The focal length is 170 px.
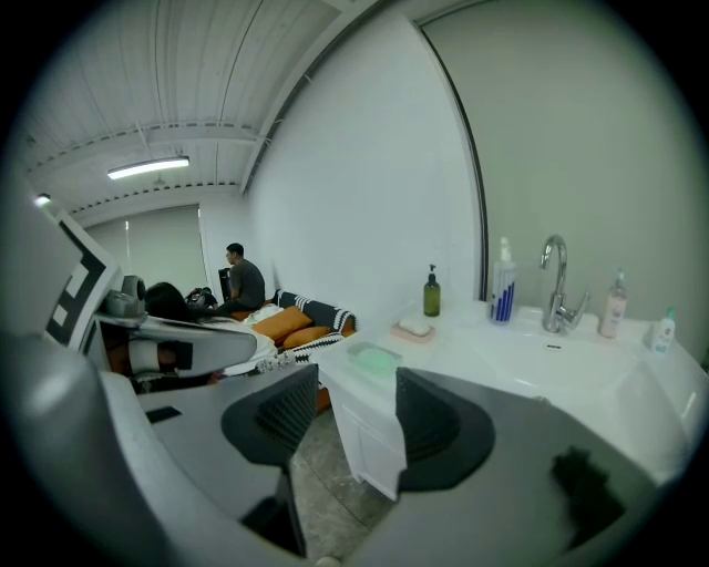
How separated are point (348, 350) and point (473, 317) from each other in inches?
17.04

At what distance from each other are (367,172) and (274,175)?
1614 mm

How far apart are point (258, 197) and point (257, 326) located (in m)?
2.218

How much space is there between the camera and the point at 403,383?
0.283ft

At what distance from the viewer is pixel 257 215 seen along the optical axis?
2.429 metres

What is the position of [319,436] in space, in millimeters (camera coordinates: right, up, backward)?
(-223, -916, -775)

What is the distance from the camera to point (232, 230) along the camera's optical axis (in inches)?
115.21

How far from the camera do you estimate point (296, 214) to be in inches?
54.72

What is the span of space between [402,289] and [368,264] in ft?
0.770

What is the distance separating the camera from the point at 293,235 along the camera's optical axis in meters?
1.499

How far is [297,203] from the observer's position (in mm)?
1349

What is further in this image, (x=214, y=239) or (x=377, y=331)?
(x=214, y=239)

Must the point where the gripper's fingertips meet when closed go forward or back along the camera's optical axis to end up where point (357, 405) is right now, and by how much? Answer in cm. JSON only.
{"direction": "forward", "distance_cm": 14.4}

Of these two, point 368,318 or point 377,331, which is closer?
point 377,331

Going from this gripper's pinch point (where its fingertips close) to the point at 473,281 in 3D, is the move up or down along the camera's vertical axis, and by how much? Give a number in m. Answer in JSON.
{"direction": "up", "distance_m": 0.061}

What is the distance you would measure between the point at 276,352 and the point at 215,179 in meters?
3.890

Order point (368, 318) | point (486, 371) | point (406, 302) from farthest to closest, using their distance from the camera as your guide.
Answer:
point (368, 318) > point (406, 302) > point (486, 371)

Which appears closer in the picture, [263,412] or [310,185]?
[263,412]

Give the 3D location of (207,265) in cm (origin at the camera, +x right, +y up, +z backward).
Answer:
(-298.2, 37.8, -266.0)

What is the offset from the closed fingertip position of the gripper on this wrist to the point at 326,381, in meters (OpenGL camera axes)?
(-0.057, -0.151, -0.210)

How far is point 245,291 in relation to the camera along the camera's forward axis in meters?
1.727

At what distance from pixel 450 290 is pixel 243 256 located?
2211 millimetres

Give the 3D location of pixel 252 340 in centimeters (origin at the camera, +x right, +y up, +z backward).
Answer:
(-10.1, -5.4, -14.0)

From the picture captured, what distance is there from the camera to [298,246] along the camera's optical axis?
57.15 inches

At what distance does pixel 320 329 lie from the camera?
1056mm

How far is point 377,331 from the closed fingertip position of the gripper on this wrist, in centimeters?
38.9

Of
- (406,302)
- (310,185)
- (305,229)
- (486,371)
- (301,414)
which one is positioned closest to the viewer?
(301,414)
